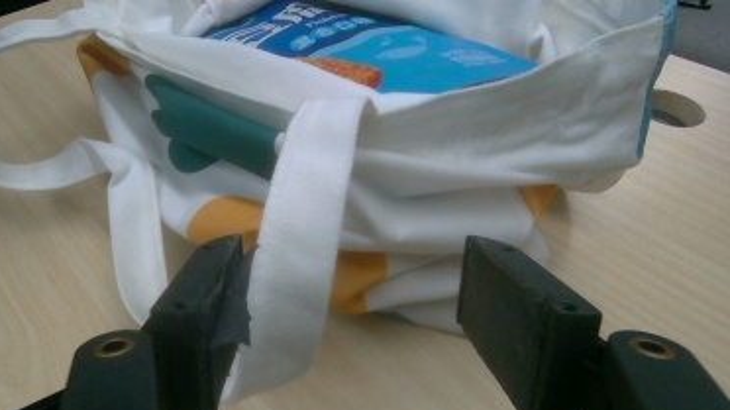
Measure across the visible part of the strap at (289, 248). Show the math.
Physical span: about 1.9 cm
Edge pixels: (258, 242), (337, 259)
Span in the image = sqrt((337 - 258)^2 + (259 - 242)^2) = 81 px
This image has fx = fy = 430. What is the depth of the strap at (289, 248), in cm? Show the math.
Depth = focal length * physical span / span in the image = 430 * 1.9 / 81 = 10.1 cm
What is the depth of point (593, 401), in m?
0.068
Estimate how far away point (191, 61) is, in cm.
21.3
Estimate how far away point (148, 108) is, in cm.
24.5
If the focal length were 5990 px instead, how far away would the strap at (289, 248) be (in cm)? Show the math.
Depth = focal length * physical span / span in the image = 5990 * 1.9 / 81 = 140.5 cm
